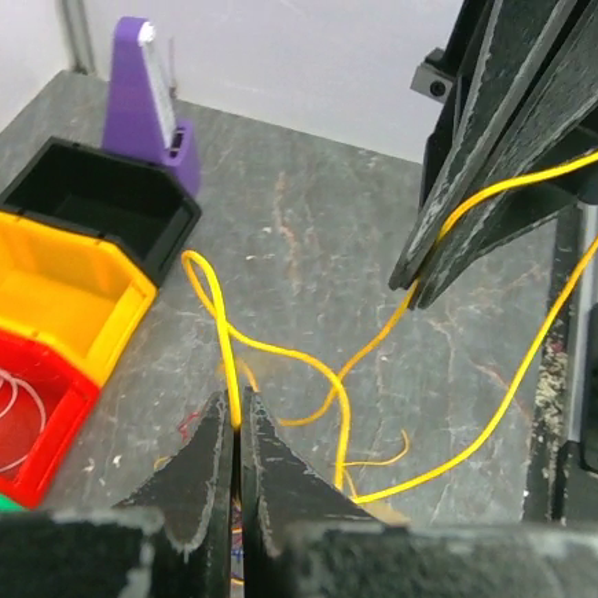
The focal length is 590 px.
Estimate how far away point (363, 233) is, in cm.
69.5
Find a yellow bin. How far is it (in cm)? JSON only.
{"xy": [44, 282], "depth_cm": 63.6}
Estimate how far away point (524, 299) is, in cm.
64.9
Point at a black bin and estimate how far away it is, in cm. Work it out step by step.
Pixel: (105, 195)
Edge pixels: (30, 164), (186, 239)
Apparent size = √((186 − 30)² + (239 − 164)²) = 173 px
Physical size ≈ 18.5 cm
Depth = focal length × physical size ÷ apparent size = 590 × 18.5 ÷ 173 = 63.1 cm
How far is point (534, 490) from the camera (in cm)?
53.9
